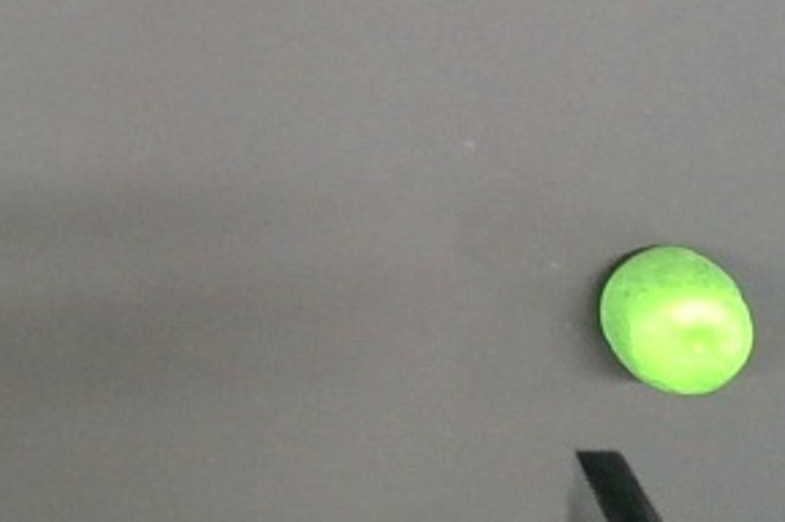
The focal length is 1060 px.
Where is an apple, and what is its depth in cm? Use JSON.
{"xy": [680, 319], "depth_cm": 53.9}
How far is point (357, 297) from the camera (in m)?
0.604
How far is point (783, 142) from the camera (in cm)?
58.1
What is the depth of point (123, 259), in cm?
60.1
